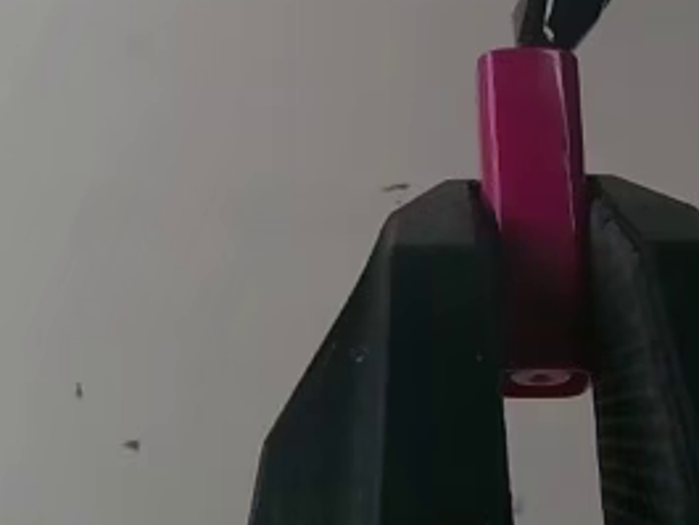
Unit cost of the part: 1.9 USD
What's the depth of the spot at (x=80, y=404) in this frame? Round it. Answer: 22 cm.
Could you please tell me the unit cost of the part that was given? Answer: The unit cost of the part is 1.9 USD.
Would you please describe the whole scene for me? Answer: A pair of dark gripper jaws is holding a glossy magenta object upright between them. Something black and shiny is visible at the top edge, just above the object. The background is a plain, pale grey surface with a few small dark marks.
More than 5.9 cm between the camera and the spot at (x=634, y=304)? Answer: Yes.
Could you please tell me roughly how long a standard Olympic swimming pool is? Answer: A standard Olympic swimming pool is 50 metres long.
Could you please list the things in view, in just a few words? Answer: Gripper jaws, magenta object, black shiny item, pale surface
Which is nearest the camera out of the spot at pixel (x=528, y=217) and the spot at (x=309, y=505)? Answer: The spot at (x=309, y=505) is closer.
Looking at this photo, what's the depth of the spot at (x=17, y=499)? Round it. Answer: The spot at (x=17, y=499) sits about 21 cm away.
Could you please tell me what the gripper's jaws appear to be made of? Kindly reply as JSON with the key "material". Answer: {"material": "plastic or rubber"}
